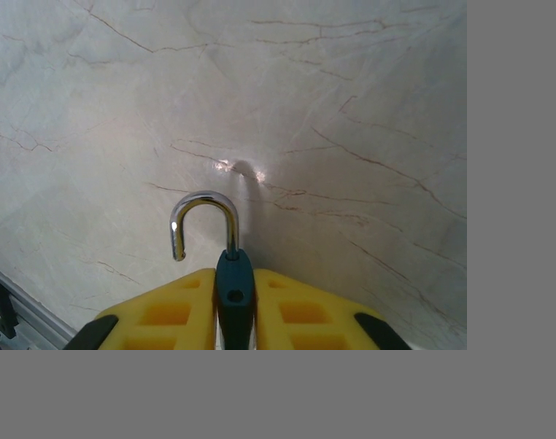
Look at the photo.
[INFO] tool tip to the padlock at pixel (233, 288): 10 mm
